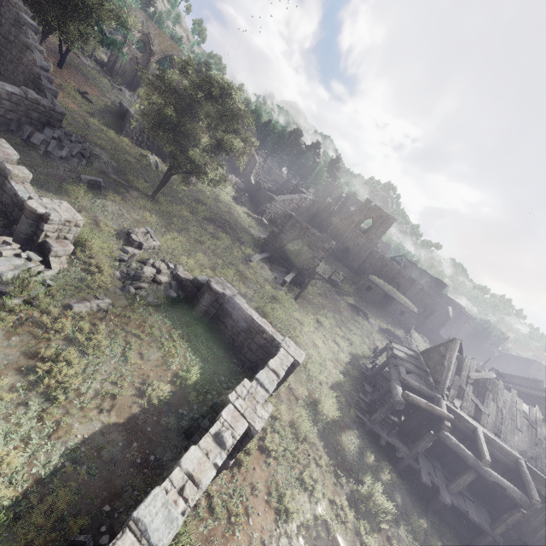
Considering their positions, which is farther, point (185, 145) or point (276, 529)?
point (185, 145)

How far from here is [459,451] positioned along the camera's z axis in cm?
1373

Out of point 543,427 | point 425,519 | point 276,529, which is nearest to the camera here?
point 276,529

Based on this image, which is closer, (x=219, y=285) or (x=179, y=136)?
(x=219, y=285)

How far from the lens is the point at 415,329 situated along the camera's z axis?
4503cm

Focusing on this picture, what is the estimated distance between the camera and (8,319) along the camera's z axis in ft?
26.1

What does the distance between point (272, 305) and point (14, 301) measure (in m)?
13.5

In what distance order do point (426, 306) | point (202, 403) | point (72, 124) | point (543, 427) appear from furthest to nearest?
point (426, 306) > point (72, 124) > point (543, 427) > point (202, 403)

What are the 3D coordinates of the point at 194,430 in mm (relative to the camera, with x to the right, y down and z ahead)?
(-2462, 4964, 8609)

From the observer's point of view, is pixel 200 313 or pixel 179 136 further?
pixel 179 136

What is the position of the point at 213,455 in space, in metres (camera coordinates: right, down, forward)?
(-1.36, 4.17, 6.25)

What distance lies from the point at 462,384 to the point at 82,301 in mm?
21413

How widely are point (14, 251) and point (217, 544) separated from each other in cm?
1087

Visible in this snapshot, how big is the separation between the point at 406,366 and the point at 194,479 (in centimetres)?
1762

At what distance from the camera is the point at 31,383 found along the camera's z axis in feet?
23.6

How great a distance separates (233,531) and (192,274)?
39.6 ft

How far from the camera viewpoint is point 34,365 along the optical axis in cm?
755

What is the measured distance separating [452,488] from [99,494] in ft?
53.0

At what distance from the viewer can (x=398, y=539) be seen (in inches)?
431

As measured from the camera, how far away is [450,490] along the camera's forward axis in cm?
1384

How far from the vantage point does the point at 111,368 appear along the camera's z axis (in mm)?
8906

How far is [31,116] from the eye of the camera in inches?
621

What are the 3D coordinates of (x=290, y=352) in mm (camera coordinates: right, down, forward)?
(800, 3650, 12492)
